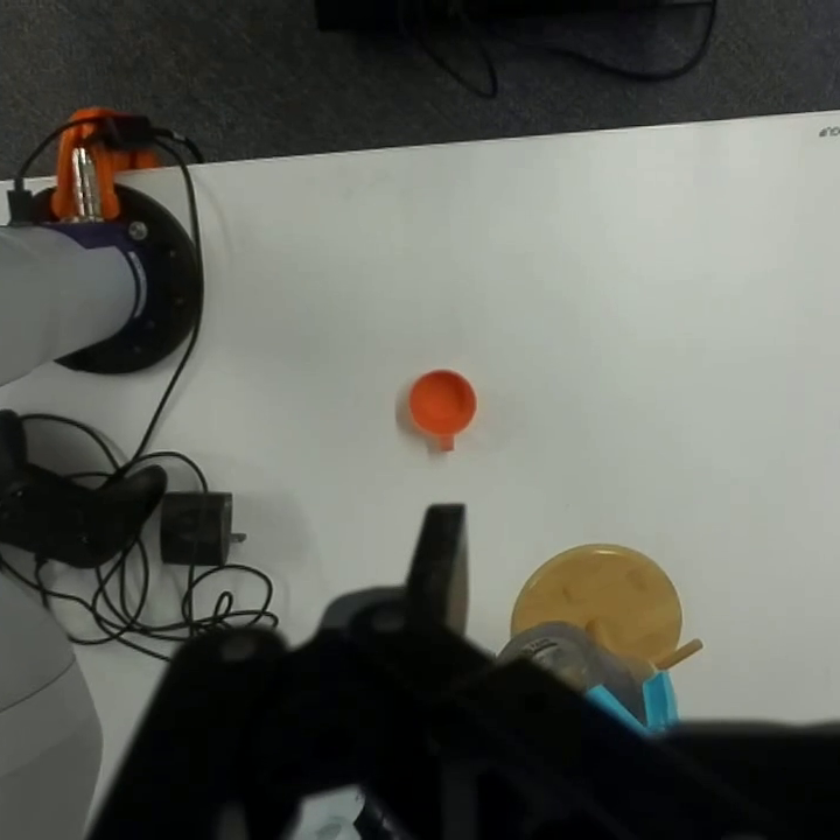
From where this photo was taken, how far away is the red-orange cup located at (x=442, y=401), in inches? Approximately 29.5 in
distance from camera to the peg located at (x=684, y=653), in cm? Approximately 83.5 cm
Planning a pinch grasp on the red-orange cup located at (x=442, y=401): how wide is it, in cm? Approximately 6.1 cm
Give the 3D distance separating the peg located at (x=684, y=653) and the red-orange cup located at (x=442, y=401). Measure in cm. Approximately 34.4 cm
